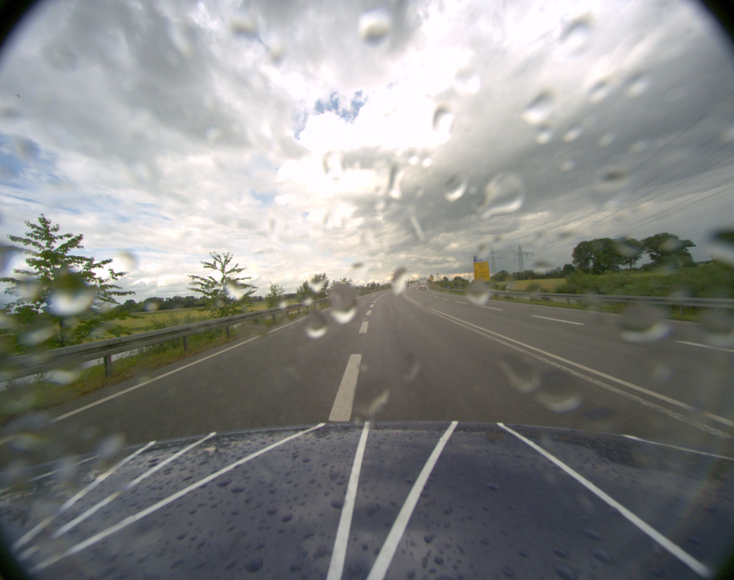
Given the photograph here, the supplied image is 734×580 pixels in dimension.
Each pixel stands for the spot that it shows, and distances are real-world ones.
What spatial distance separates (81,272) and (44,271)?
1.47 meters

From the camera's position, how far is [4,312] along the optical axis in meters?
8.08

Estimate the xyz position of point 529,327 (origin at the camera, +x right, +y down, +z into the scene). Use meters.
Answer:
(6.07, 1.30, 9.73)

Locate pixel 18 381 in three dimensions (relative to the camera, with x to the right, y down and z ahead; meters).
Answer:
(-4.94, 1.24, 3.64)

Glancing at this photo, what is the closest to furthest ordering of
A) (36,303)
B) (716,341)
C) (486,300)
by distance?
(716,341)
(36,303)
(486,300)

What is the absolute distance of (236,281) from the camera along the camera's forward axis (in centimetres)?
1960

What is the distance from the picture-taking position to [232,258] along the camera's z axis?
18.8m

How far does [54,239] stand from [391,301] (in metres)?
23.8

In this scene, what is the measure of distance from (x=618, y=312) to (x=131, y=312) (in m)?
22.5

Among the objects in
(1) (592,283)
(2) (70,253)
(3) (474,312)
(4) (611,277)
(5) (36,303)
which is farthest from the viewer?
(1) (592,283)

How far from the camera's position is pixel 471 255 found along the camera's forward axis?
35830 mm

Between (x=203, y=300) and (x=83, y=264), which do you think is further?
(x=203, y=300)

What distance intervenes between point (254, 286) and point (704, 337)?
23431mm

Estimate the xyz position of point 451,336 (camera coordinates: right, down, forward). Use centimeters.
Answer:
(273, 142, 848)

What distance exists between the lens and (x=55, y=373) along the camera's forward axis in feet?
13.2

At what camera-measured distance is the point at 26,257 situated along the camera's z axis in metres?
8.71

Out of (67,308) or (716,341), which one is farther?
(67,308)

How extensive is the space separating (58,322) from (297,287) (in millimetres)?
31990

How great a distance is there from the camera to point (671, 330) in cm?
837

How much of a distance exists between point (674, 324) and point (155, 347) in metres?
16.2

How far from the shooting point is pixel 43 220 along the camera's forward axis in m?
8.57

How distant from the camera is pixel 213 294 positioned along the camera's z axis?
1900 centimetres

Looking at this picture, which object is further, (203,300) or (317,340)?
(203,300)
